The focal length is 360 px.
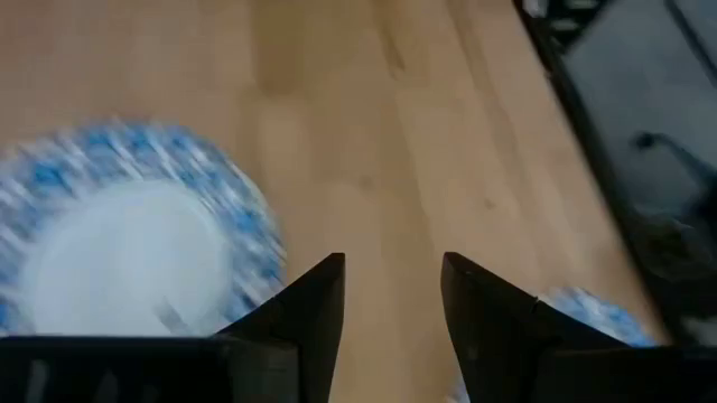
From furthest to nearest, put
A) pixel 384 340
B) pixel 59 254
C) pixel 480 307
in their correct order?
1. pixel 384 340
2. pixel 59 254
3. pixel 480 307

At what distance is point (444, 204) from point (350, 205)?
88 mm

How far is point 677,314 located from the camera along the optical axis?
31.6 cm

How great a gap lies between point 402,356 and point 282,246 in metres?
0.131

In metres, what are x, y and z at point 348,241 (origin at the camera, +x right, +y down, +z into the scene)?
(-0.011, 0.032, 0.313)

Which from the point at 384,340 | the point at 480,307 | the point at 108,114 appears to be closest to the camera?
the point at 480,307

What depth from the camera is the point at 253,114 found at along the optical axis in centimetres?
34.5

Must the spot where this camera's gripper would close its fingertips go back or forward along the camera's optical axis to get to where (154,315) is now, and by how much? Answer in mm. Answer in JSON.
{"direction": "forward", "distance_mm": 115}

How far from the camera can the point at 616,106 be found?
1.312 ft

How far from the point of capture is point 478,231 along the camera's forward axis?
0.333 metres

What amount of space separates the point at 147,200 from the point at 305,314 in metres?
0.228

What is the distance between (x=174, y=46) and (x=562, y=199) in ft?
1.372

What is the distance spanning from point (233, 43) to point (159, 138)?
149 mm

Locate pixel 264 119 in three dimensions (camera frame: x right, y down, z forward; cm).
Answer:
(-9.2, -8.1, 34.5)

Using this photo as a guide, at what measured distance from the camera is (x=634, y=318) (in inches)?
12.61

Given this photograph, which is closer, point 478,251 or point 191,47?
point 478,251

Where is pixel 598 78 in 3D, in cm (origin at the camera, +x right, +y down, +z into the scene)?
(27.3, -14.5, 41.4)

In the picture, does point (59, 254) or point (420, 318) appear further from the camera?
point (420, 318)

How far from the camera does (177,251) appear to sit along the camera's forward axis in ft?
0.791

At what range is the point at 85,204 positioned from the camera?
9.23 inches

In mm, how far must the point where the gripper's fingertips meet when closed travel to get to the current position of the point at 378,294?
199

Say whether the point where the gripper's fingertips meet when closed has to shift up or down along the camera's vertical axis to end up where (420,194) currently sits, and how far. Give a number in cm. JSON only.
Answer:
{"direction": "up", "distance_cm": 2.9}

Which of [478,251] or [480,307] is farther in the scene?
[478,251]

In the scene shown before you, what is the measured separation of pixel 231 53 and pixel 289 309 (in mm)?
366

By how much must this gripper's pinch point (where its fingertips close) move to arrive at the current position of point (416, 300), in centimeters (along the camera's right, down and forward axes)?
(3.5, 6.1, 19.4)

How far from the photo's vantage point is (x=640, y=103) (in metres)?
0.404

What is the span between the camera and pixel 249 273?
0.256 m
